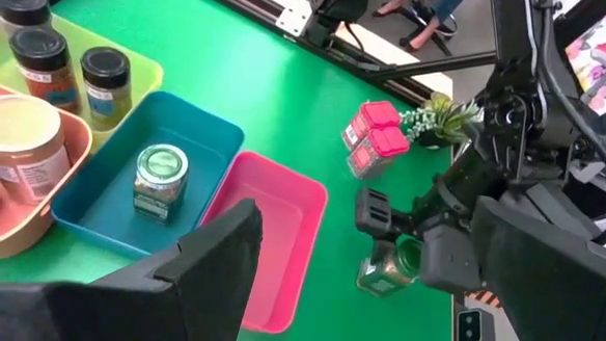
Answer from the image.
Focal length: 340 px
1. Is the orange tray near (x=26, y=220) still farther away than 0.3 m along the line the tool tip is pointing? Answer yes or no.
No
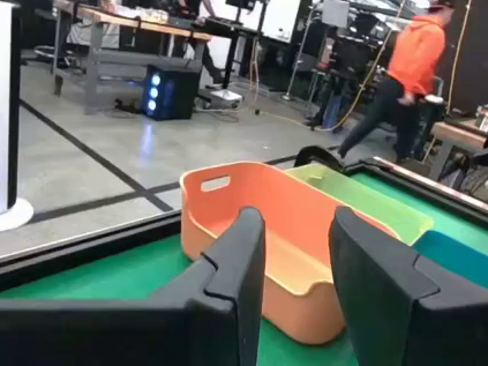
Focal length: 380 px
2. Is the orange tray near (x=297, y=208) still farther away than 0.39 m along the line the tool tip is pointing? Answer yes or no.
No
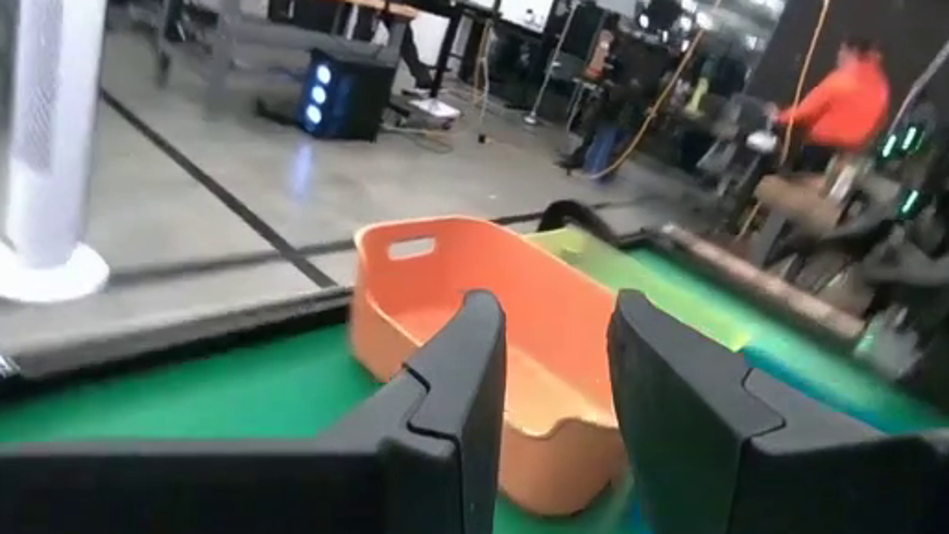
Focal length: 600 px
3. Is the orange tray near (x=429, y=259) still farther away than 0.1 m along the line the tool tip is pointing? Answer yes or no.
Yes
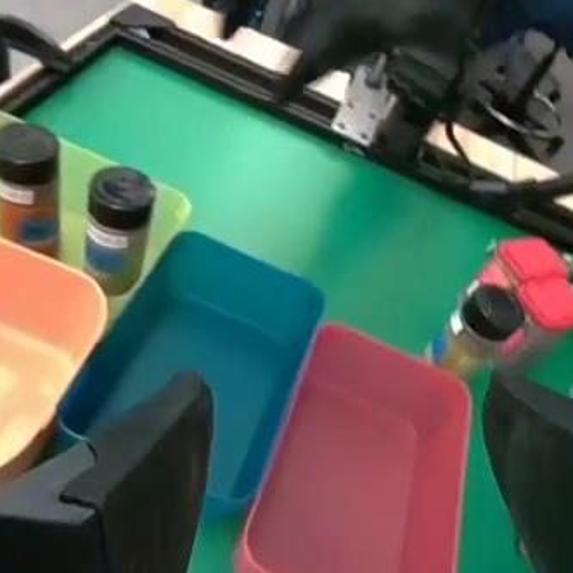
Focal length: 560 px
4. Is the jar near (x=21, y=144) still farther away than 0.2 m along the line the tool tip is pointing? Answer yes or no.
Yes
